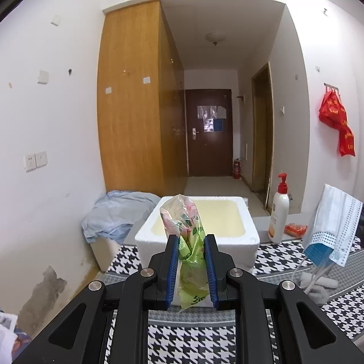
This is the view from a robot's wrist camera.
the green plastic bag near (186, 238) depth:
12 centimetres
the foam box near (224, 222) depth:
36 centimetres
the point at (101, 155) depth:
148 centimetres
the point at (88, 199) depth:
127 centimetres
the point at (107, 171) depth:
152 centimetres
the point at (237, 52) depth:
231 centimetres
